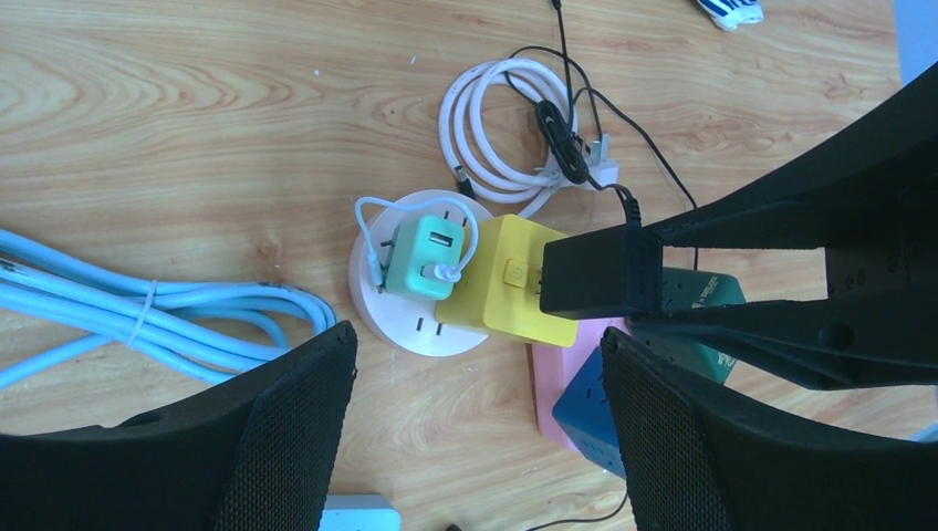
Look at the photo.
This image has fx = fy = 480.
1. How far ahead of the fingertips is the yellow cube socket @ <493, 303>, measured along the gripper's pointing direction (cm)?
5.6 centimeters along the approach axis.
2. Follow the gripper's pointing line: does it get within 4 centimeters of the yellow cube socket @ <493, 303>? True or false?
false
